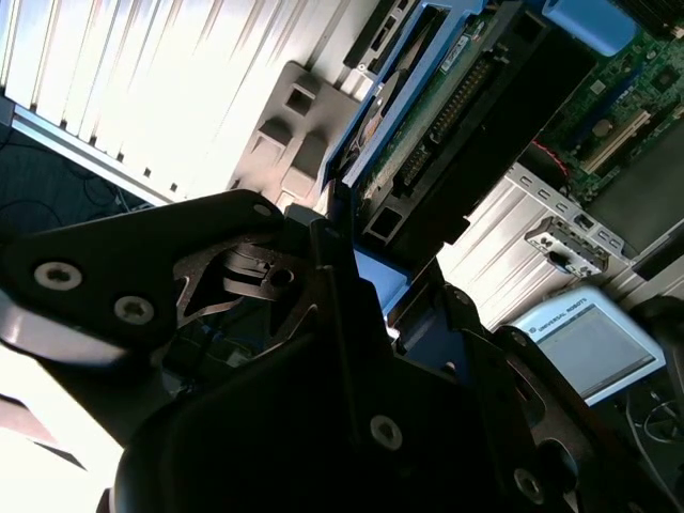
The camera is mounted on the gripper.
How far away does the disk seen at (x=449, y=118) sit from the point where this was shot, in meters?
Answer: around 0.118 m
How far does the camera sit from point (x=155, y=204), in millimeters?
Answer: around 604 mm
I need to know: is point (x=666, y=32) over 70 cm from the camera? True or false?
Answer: false
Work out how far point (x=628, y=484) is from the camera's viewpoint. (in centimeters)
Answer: around 9.0 cm
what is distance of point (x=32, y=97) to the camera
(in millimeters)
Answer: around 535 mm
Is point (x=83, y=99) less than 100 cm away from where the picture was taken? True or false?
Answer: true
